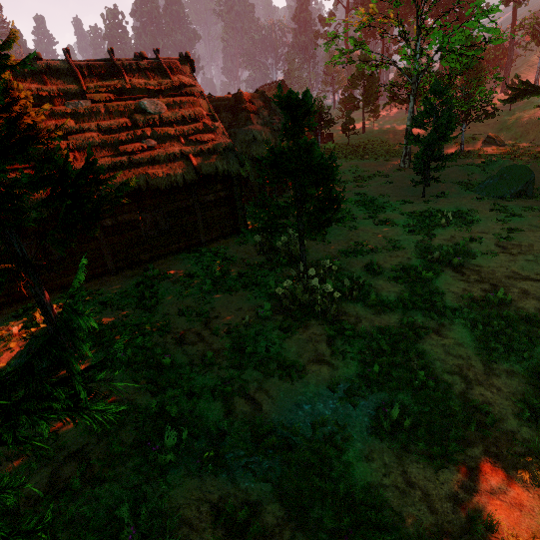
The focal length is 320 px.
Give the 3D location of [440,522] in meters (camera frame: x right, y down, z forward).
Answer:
(2.48, 3.66, 4.77)

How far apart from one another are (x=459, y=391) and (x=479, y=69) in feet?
133

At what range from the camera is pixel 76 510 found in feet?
15.2

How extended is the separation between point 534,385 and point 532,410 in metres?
0.70

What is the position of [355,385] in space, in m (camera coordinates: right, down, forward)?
(1.88, 2.53, 7.09)

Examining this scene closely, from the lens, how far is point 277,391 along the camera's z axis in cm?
714

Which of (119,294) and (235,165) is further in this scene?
(235,165)

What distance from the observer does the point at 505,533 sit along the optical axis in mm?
4516

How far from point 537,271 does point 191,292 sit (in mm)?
11711

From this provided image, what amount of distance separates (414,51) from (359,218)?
47.4ft

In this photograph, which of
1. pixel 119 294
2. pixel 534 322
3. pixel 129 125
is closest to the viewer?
pixel 534 322

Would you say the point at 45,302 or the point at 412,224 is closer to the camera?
the point at 45,302

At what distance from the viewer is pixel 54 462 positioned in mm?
5447

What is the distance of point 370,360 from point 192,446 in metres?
4.34

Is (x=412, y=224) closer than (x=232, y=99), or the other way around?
(x=412, y=224)

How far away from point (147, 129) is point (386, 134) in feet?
107

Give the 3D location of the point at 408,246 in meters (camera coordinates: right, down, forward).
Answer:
(5.86, -1.03, 13.45)

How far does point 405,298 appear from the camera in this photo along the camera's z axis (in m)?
9.62

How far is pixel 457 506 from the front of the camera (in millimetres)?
4917

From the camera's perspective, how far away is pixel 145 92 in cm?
1360

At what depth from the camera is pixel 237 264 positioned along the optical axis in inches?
517

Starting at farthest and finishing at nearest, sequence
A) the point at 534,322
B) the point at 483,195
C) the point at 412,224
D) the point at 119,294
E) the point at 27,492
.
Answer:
the point at 483,195 > the point at 412,224 > the point at 119,294 > the point at 534,322 > the point at 27,492

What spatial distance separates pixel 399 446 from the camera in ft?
18.8
